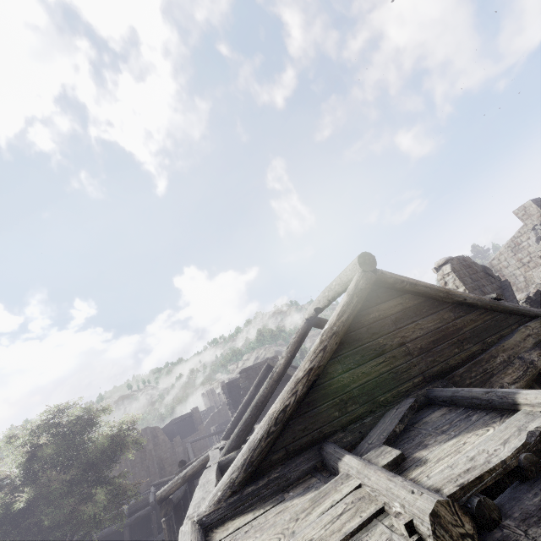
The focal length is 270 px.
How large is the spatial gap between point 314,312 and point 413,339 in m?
3.90

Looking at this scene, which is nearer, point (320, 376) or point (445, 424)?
point (445, 424)

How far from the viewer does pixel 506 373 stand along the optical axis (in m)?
5.38

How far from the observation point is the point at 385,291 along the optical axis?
589cm

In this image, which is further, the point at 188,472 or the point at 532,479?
the point at 188,472

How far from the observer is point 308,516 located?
302 cm

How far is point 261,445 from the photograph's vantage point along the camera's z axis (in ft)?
13.7

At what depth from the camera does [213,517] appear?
3672 mm

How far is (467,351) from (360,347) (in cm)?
241

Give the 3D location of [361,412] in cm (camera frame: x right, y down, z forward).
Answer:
(160, 251, 477)

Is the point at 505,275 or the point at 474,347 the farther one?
the point at 505,275

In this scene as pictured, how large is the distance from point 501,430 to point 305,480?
8.60 feet

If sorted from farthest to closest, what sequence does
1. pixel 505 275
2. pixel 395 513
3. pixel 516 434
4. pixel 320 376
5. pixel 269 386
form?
pixel 505 275, pixel 269 386, pixel 320 376, pixel 516 434, pixel 395 513

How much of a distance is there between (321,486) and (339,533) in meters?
1.05

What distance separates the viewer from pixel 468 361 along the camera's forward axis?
220 inches

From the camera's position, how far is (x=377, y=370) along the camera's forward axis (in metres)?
5.13

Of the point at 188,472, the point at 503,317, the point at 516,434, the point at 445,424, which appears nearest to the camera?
the point at 516,434

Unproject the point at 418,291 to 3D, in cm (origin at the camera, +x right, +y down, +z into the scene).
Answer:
(323, 45, 593)

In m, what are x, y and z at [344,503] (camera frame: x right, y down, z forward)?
(0.82, 2.57, 2.99)

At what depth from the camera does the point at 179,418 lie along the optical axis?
60500 mm

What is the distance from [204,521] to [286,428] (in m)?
1.60

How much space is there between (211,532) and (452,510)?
2963 mm

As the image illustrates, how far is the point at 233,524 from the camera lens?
352 cm
